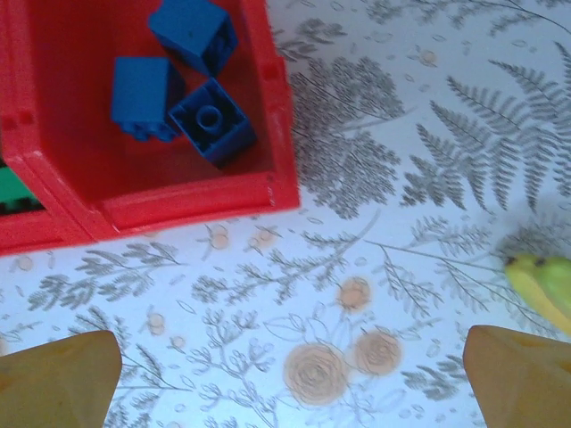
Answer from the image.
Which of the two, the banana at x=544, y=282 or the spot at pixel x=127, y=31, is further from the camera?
The spot at pixel x=127, y=31
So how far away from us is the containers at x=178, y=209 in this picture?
19.1 cm
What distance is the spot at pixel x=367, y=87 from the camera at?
22.9 cm
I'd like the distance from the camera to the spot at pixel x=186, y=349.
22.4 cm
